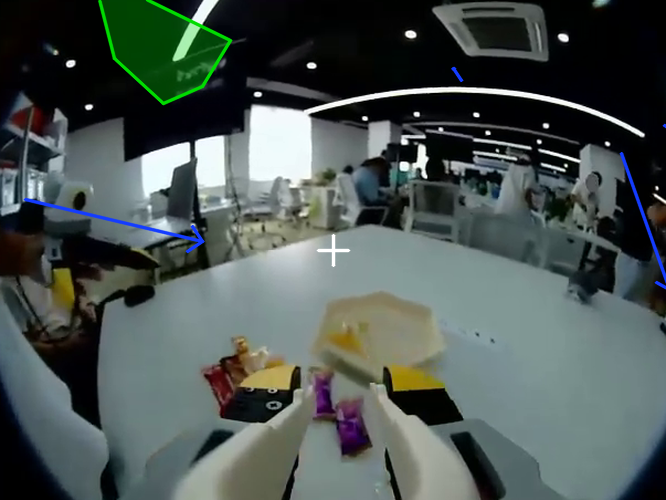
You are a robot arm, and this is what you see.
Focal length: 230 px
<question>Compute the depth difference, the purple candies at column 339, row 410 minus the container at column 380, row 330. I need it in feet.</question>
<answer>approx. -0.5 ft</answer>
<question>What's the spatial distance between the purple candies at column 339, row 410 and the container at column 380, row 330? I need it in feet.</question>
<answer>approx. 0.6 ft</answer>
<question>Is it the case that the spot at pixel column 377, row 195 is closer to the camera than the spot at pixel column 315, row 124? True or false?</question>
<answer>true</answer>
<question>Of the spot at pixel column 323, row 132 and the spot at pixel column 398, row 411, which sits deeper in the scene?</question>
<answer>the spot at pixel column 323, row 132</answer>
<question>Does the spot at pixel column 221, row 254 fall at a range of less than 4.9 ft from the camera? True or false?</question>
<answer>false</answer>
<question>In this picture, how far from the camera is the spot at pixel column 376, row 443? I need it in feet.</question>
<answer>approx. 0.6 ft</answer>
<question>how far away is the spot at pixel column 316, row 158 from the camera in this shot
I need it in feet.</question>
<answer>approx. 18.8 ft</answer>
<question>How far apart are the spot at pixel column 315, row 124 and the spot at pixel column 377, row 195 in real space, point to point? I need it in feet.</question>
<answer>approx. 13.6 ft</answer>
